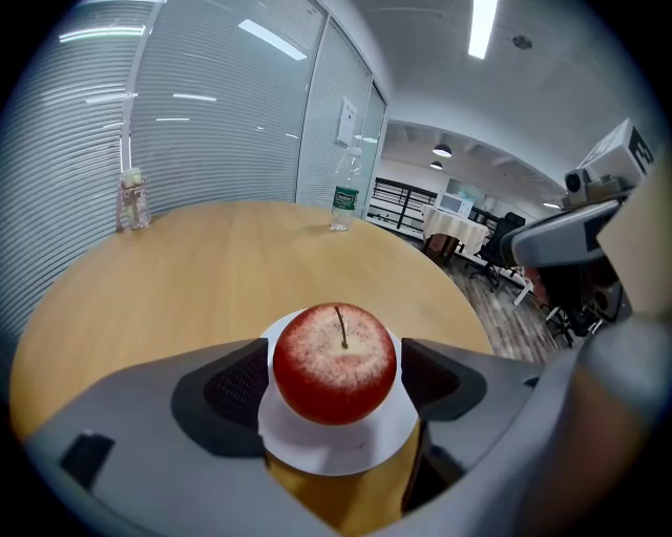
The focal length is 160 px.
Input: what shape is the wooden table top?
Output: It has a rounded edge.
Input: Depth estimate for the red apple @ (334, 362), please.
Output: ~6.3 cm
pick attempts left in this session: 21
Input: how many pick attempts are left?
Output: 21 attempts
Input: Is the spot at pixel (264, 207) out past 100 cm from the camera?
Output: nope
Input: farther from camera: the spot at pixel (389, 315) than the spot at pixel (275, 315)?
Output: yep
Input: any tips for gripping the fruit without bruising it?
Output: close gently around its sides
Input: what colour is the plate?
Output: white
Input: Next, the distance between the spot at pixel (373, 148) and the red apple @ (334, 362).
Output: ~305.6 cm
